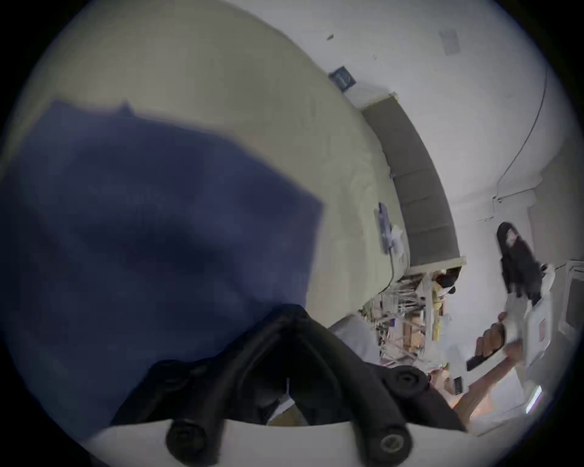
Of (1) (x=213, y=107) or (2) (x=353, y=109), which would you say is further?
(2) (x=353, y=109)

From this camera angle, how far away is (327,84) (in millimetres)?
335

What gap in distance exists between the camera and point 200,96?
3.73 inches

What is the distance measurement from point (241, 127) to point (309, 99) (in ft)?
0.60

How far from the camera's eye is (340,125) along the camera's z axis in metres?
0.30

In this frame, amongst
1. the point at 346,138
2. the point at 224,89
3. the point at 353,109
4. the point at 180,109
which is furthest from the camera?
the point at 353,109

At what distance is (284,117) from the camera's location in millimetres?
167

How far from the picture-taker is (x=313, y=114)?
22.2 centimetres

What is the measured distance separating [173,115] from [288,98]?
6.22 inches

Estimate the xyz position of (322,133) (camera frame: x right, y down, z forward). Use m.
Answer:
(0.045, -0.149, 0.227)

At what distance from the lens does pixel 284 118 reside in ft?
0.55

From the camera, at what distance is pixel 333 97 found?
327mm

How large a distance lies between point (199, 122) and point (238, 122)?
35 mm

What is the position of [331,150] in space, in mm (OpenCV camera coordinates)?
(60, -127, 237)

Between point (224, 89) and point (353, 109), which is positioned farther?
point (353, 109)

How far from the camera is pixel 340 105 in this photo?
1.137 ft

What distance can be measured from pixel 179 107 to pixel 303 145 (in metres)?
0.14

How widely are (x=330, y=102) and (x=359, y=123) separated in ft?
0.63

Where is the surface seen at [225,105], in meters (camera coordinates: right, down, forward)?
(-0.056, -0.109, 0.112)

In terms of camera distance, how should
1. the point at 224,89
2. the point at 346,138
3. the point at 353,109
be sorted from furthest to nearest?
1. the point at 353,109
2. the point at 346,138
3. the point at 224,89

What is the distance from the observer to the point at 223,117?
0.11 metres

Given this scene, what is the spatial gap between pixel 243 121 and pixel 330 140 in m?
0.16

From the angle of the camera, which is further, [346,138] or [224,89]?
[346,138]
